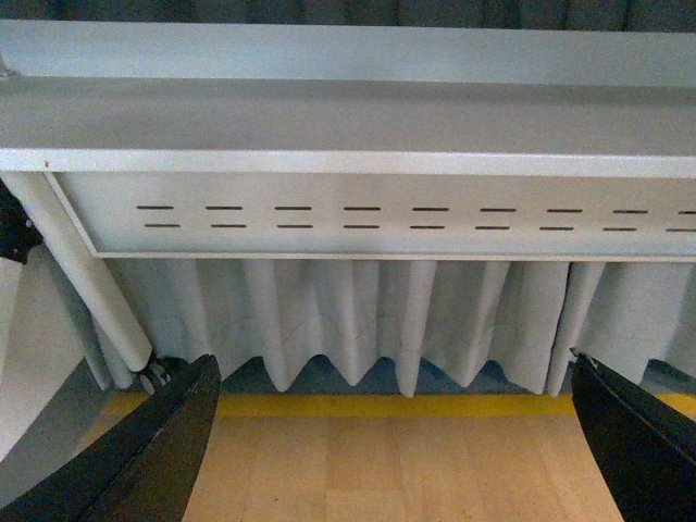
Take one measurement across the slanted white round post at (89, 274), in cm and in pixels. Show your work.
Physical size ≈ 4.8 cm
Edge pixels: (72, 285), (104, 265)
Size in pixels = √((104 - 72)² + (285 - 265)²) = 38 px
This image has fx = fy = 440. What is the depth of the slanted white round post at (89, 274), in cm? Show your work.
Depth = focal length · physical size / size in pixels = 440 · 4.8 / 38 = 55.6 cm
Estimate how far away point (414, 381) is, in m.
0.830
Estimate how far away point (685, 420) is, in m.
0.074
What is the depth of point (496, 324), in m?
0.798
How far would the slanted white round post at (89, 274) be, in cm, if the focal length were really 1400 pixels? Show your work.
Depth = focal length · physical size / size in pixels = 1400 · 4.8 / 38 = 176.8 cm
